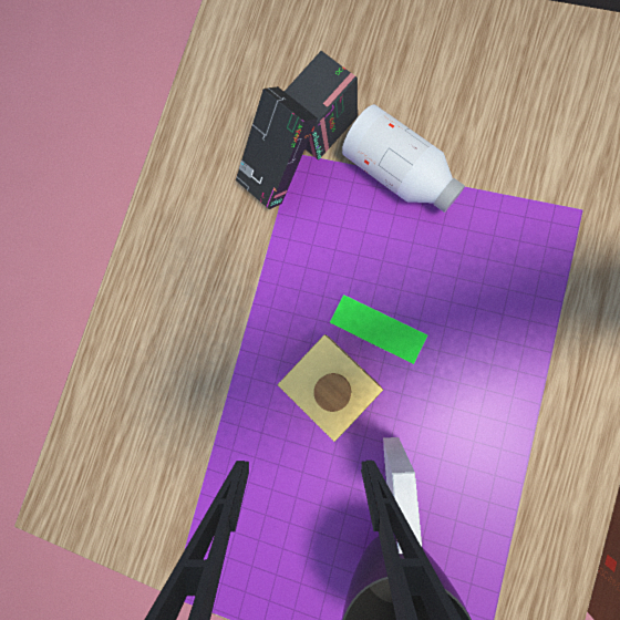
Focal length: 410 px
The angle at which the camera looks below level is 81°.
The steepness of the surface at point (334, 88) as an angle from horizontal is 0°.
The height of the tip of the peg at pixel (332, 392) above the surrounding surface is 16 mm.
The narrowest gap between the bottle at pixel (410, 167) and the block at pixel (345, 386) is 153 mm.
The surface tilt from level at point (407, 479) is 1°.
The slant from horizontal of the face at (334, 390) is 0°.
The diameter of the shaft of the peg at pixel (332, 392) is 31 mm.
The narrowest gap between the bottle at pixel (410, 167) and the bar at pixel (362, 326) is 110 mm.
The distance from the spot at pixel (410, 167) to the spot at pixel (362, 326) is 156 mm.
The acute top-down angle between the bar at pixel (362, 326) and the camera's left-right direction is 27°.
